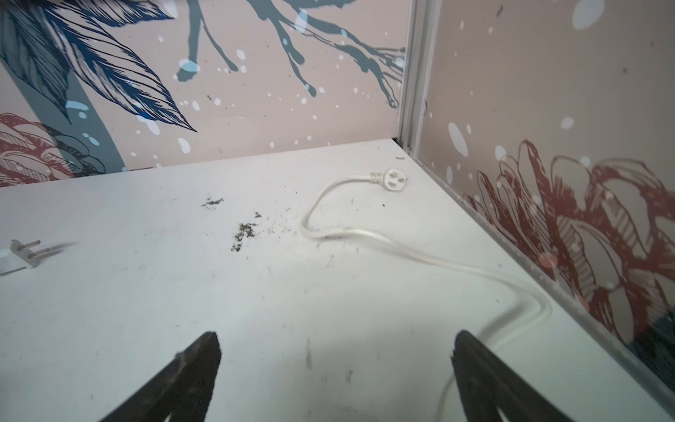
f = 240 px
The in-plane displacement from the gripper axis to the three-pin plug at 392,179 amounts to 85 mm to the right and 34 mm down.
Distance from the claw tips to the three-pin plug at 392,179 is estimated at 276 mm.
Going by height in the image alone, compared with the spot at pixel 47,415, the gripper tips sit higher.
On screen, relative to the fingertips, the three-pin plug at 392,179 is higher.
